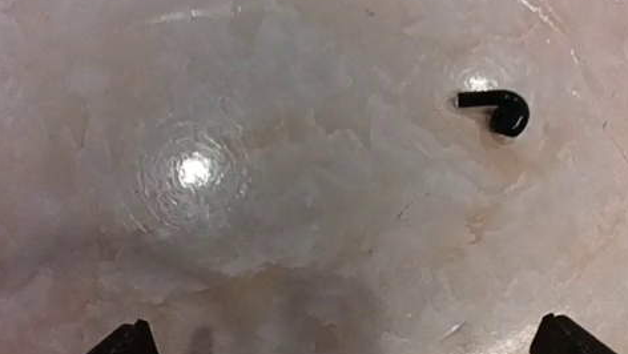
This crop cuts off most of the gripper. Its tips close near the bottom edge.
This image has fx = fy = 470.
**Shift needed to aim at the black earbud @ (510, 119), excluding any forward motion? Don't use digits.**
Right: seven centimetres, up: one centimetre

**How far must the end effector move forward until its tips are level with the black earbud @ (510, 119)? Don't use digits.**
Ten centimetres

